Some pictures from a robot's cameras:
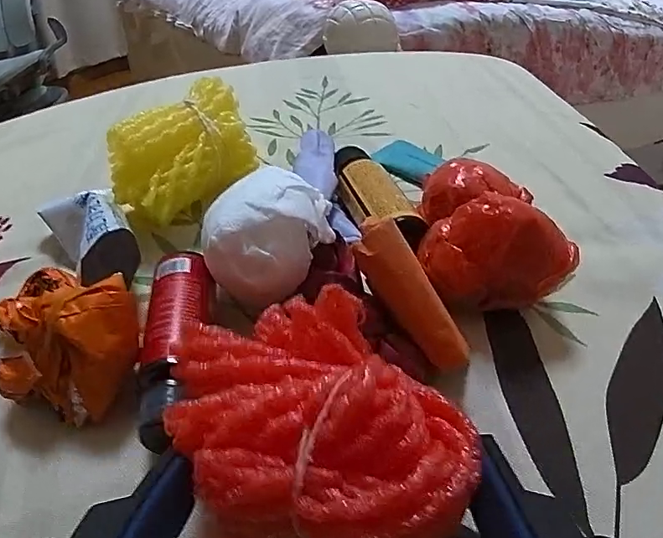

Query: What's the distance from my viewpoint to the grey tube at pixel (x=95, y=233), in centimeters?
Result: About 16.8 cm
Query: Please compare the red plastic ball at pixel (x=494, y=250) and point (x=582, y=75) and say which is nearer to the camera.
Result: The red plastic ball at pixel (x=494, y=250)
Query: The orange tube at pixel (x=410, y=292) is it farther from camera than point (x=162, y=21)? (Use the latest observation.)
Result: No
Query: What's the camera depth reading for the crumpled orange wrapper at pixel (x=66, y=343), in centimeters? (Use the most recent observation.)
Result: About 13.5 cm
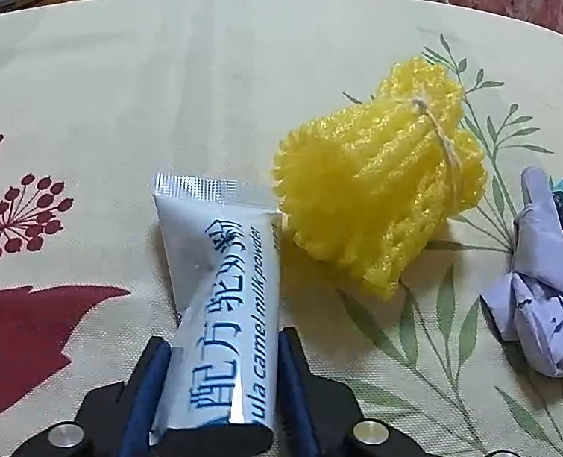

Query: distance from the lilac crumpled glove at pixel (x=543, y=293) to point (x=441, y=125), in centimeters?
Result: About 6.1 cm
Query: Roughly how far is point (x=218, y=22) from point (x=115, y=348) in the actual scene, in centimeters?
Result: About 20.6 cm
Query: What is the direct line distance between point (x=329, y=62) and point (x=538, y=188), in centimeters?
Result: About 12.8 cm
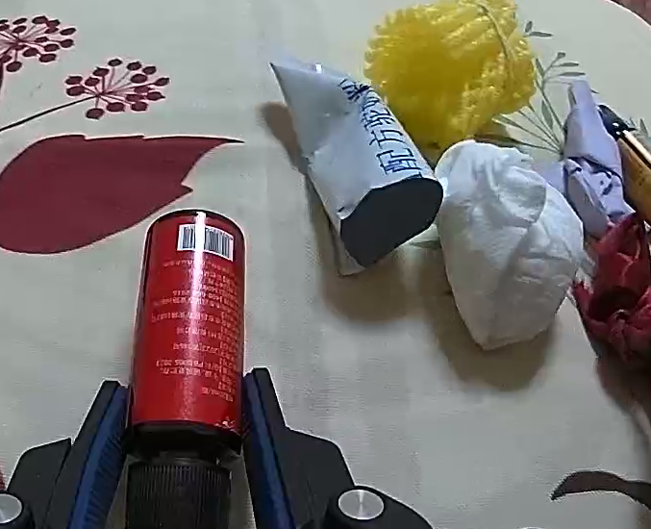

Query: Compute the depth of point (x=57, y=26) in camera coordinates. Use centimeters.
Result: About 23.5 cm
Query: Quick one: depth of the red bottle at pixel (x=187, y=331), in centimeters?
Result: About 11.0 cm
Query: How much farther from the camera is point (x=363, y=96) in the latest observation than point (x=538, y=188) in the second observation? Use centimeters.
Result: 3.7 cm
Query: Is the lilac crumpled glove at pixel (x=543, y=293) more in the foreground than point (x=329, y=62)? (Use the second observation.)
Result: Yes
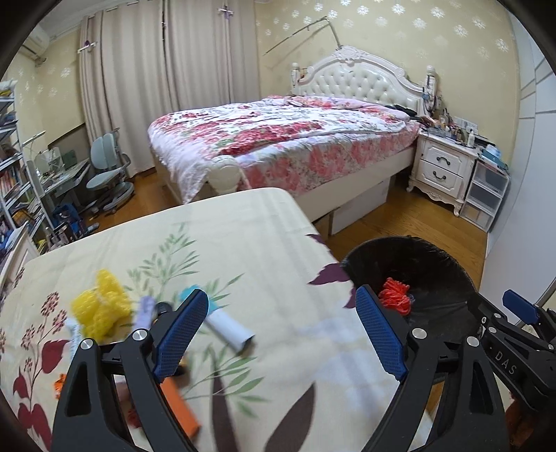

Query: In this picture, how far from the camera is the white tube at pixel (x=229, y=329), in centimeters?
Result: About 16.3 cm
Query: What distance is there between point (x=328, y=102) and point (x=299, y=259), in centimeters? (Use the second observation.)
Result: About 9.0 cm
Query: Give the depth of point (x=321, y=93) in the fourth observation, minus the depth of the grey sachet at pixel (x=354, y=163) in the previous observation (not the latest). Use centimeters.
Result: 198.8 cm
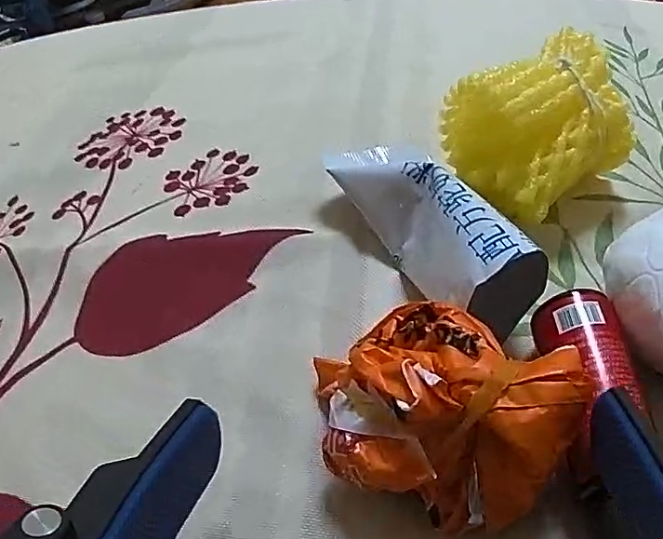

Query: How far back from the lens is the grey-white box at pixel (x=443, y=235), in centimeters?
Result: About 15.4 cm
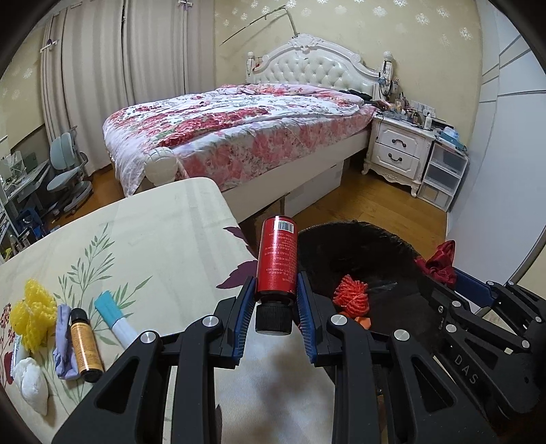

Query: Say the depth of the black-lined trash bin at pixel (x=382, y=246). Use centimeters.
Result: About 33.1 cm
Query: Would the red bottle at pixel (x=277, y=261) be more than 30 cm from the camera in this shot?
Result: No
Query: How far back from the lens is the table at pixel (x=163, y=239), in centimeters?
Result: About 21.8 cm
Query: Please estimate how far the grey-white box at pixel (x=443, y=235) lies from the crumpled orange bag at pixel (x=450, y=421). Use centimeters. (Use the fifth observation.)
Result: About 6.0 cm
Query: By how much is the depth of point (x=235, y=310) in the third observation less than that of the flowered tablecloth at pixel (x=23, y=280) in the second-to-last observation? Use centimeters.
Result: 8.0 cm
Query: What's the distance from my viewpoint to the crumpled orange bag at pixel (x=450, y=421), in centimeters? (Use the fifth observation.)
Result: About 10.9 cm
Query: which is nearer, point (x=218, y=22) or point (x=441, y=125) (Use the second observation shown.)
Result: Point (x=441, y=125)
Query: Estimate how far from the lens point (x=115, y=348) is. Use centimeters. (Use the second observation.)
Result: About 12.2 cm
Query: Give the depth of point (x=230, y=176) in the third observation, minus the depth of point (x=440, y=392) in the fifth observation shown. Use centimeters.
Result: 7.6 cm
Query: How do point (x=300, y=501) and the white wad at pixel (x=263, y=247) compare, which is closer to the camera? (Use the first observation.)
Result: Point (x=300, y=501)
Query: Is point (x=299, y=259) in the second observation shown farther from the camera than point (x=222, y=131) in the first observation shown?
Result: No
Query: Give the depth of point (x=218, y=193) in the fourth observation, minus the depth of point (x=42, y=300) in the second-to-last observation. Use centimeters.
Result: 36.7 cm
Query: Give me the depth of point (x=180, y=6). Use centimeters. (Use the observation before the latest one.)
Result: About 202.9 cm
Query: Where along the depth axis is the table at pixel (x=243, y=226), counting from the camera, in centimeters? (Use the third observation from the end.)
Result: About 29.5 cm
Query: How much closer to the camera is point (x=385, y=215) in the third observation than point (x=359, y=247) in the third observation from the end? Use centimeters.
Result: 18.6 cm
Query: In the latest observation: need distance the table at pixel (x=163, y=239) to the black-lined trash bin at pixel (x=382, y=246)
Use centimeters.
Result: About 33.5 cm
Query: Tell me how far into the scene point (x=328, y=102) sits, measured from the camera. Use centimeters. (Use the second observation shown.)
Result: About 20.5 cm
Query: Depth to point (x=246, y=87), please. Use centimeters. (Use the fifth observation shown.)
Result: About 28.0 cm
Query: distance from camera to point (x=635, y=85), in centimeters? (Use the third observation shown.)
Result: About 31.0 cm
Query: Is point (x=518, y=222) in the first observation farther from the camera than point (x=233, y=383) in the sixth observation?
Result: Yes
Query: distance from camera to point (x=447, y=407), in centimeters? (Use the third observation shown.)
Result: About 14.8 cm
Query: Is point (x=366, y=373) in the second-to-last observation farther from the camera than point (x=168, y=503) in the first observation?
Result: Yes
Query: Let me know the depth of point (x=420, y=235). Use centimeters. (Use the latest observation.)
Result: About 112.0 cm
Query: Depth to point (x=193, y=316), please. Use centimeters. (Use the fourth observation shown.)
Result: About 9.4 cm
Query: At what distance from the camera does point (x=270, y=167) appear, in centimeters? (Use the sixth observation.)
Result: About 81.5 cm
